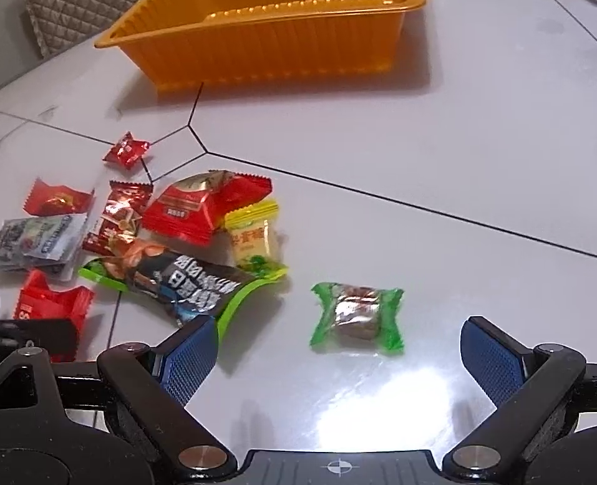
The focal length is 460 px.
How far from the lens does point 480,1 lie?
417mm

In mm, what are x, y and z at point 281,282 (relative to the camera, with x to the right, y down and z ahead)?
(-9, 21, 245)

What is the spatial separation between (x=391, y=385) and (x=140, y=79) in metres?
0.383

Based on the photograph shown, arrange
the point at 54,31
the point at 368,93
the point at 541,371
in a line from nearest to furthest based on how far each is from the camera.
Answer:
the point at 541,371
the point at 368,93
the point at 54,31

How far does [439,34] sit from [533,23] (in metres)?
0.099

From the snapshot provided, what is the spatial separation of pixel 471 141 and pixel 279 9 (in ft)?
0.990

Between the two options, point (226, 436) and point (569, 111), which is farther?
point (569, 111)

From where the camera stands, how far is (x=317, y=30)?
32.2 cm

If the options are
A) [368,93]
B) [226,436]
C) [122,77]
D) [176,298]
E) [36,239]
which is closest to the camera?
[226,436]

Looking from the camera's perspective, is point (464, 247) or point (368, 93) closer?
point (464, 247)

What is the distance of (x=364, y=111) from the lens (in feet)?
1.064

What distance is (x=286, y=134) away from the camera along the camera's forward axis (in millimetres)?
324

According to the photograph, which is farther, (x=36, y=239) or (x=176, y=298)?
(x=36, y=239)

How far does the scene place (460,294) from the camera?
0.717 feet

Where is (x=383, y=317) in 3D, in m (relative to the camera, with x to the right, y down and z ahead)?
(0.038, 0.035, 0.209)

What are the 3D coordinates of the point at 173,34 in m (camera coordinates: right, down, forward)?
(-0.100, -0.159, 0.328)

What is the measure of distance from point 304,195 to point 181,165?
10.2cm

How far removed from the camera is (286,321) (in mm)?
229

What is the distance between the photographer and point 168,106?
1.259ft

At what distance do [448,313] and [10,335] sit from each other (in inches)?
7.86

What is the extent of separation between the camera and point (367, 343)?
213mm

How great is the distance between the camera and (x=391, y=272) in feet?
0.772

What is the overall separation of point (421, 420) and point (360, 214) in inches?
4.85
